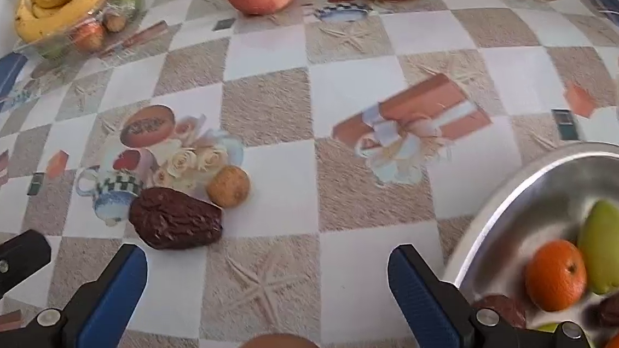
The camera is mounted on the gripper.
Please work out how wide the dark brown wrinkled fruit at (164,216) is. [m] Roughly 0.033 m.
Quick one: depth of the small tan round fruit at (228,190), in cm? The depth is 18.7 cm.
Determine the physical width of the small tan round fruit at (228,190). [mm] About 22 mm, judging by the image.
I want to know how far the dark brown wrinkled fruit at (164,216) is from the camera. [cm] Roughly 17.8 cm from the viewpoint.
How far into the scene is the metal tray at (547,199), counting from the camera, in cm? 13.4 cm, roughly.
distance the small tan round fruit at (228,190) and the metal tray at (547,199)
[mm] Around 183 mm.
